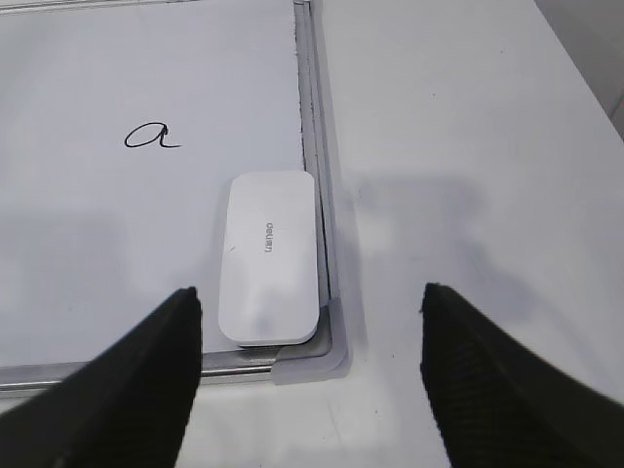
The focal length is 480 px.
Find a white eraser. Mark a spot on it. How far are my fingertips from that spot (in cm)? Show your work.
Where the fingertips would meet: pixel (309, 316), depth ≈ 12.1 cm
White eraser: pixel (270, 255), depth ≈ 31.5 cm
Forward = object depth - fingertip depth = 31.5 - 12.1 = 19.4 cm
Right of the fingertips ≈ -2.8 cm
Down from the fingertips ≈ 0.1 cm
Total distance = sqrt(forward^2 + right^2 + down^2) = sqrt(19.4^2 + (-2.8)^2 + 0.1^2) = 19.6 cm
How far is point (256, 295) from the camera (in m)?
0.297
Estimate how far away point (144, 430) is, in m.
0.082
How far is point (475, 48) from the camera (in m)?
0.479
